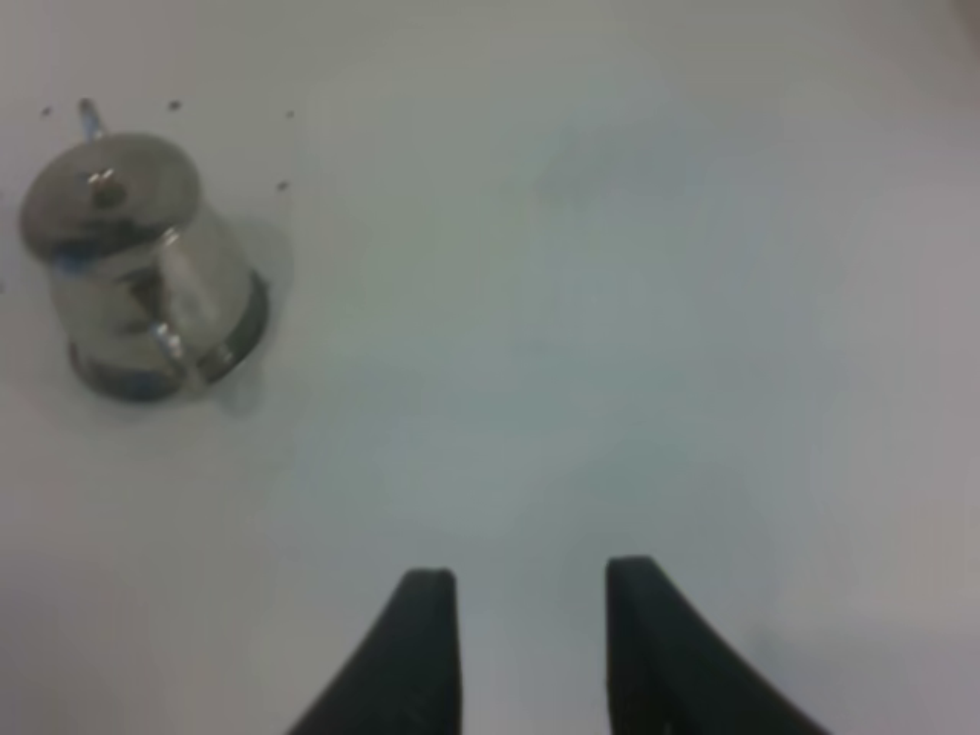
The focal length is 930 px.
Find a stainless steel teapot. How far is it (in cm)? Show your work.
Pixel: (161, 305)
Edge pixels: (67, 152), (203, 386)
Span in pixels = √((203 - 67)² + (386 - 152)²) = 271 px
Physical span ≈ 11.7 cm
Distance from the camera = focal length · physical span / span in pixels = 930 · 11.7 / 271 = 40.2 cm
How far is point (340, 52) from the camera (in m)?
0.590
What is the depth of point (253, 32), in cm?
60.1
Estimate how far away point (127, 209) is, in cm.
38.0
